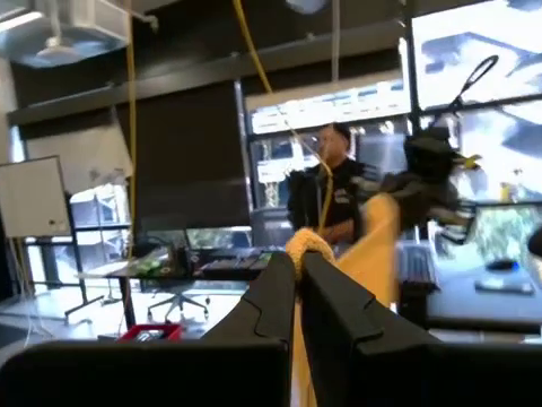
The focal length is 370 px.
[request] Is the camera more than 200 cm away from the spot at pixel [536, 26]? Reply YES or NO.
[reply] YES
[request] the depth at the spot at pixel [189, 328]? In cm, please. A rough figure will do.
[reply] 331 cm
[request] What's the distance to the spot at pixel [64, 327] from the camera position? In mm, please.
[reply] 3503 mm
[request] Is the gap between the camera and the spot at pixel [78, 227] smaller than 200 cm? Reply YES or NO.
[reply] NO
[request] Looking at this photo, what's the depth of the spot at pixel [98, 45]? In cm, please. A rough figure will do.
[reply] 330 cm
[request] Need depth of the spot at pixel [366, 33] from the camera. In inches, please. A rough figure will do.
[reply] 118 in
